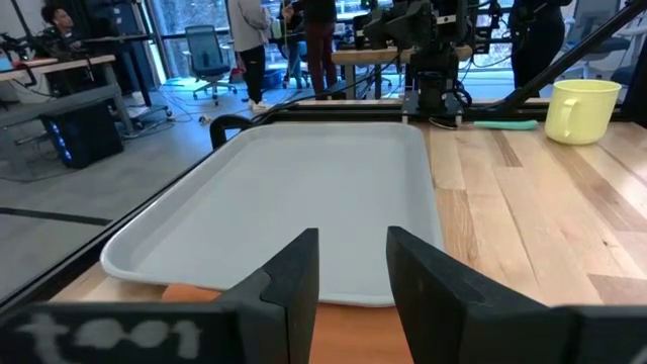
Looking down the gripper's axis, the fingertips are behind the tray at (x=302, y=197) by 31.8 cm.
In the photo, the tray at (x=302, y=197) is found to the left of the gripper.
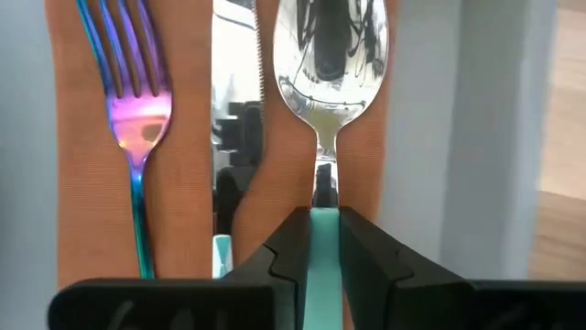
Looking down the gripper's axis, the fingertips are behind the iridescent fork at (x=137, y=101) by 1.4 cm.
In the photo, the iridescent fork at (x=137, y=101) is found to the left of the gripper.
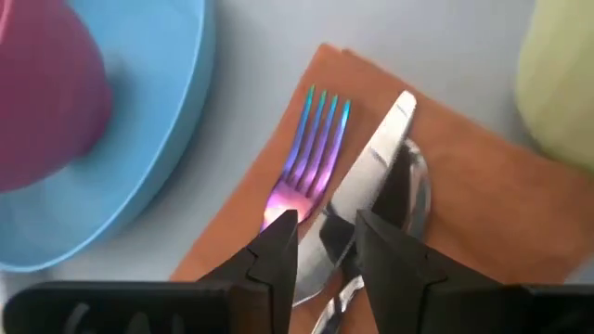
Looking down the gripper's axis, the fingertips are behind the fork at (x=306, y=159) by 3.4 cm.
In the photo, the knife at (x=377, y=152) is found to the right of the gripper.
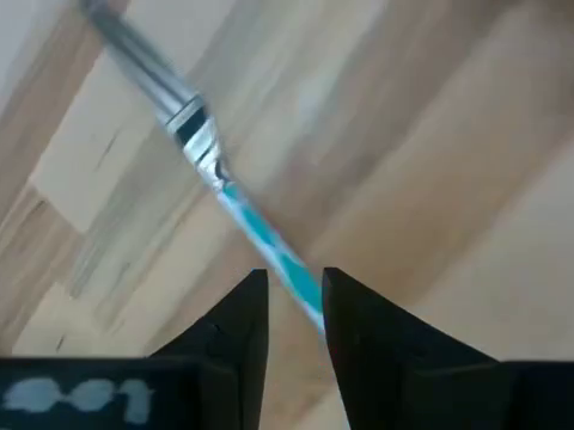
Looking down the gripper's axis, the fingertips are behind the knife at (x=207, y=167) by 7.3 cm.
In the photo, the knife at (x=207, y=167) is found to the left of the gripper.
